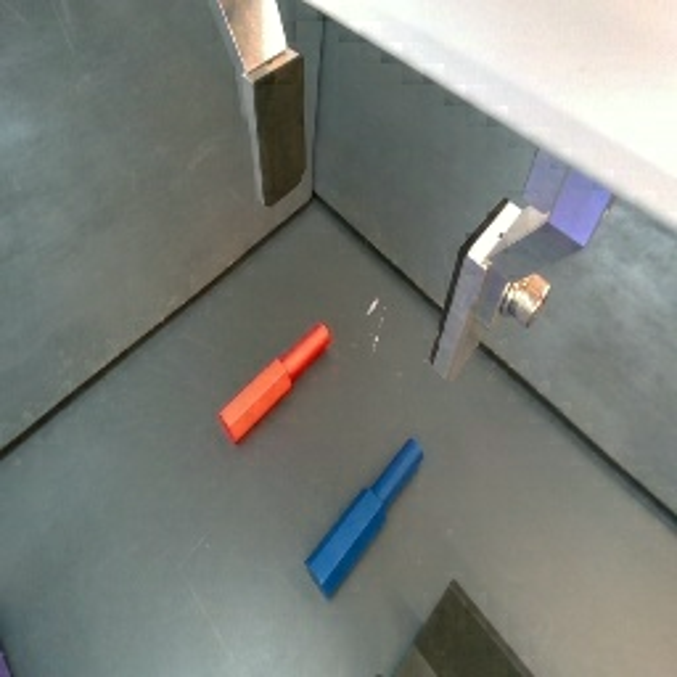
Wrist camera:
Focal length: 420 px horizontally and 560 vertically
What's the distance to the spot at 625,633 from the camera position?
Answer: About 0.258 metres.
If you measured straight from the spot at 239,104 to the spot at 625,633 with a ruler, what would you get?
Answer: About 0.426 metres.
Calculate the distance from the spot at 474,554 to the spot at 522,633.
Answer: About 0.043 metres.
Which sits closer to the camera, the spot at 318,72 or the spot at 474,554, in this frame?
Answer: The spot at 474,554.
Which is more close to camera, the spot at 572,353 or the spot at 239,104?
Answer: The spot at 572,353.
Distance of the spot at 136,376 relative to the spot at 572,353?
Answer: About 0.349 metres.
